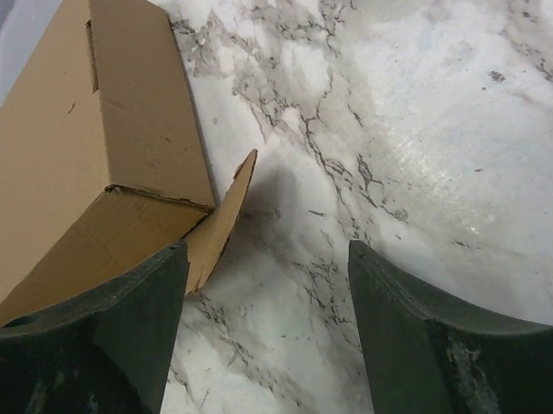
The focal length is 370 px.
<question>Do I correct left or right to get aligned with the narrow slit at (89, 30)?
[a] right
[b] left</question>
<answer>[b] left</answer>
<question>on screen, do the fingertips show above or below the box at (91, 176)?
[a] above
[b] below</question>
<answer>[b] below</answer>
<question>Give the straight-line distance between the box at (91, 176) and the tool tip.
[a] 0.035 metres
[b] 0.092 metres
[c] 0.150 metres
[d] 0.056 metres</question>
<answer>[b] 0.092 metres</answer>
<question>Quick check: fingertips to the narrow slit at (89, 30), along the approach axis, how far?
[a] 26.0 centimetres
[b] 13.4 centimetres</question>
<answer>[b] 13.4 centimetres</answer>
